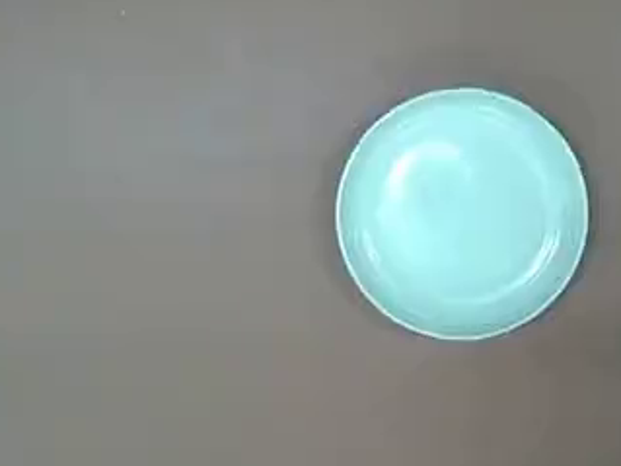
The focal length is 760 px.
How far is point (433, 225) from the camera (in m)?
0.61
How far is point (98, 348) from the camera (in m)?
0.66
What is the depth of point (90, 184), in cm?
63.8
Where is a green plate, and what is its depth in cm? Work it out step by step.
Pixel: (464, 192)
Edge pixels: (463, 88), (463, 340)
Size in the image = 340 − 88 = 252 px
Real size ≈ 20.0 cm
Distance = focal length × real size / size in the image = 760 × 20.0 / 252 = 60.3 cm
